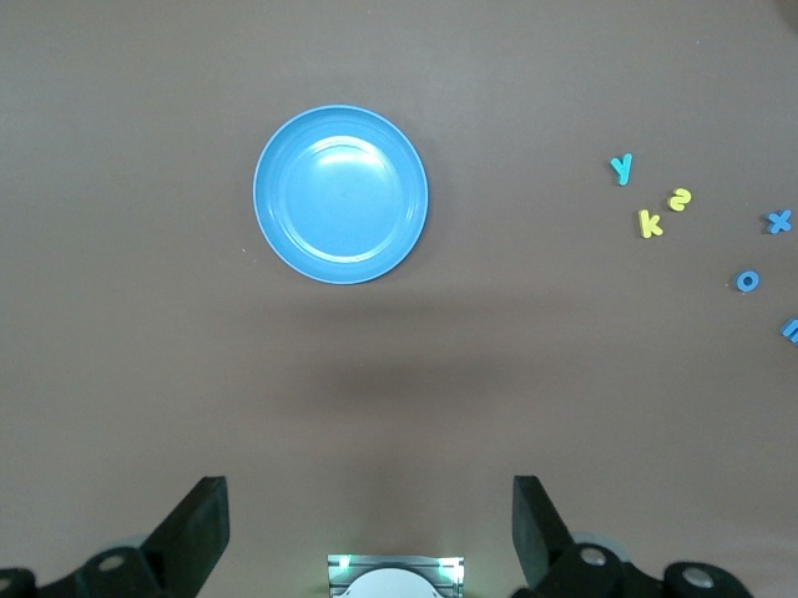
Any idea how wide the blue plate seen at (339, 193) is in mm? Leave out the unit. 201
Depth of the blue plate seen at (339, 193) from the viewer in mm? Leave out the unit. 559
